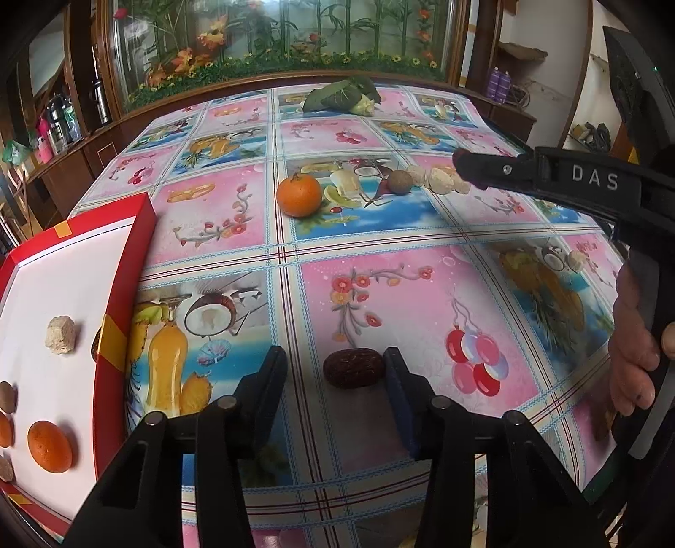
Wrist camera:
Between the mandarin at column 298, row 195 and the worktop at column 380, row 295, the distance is 0.092 m.
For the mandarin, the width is 0.034 m.
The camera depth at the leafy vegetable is 0.365 m.
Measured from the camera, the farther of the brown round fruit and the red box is the brown round fruit.
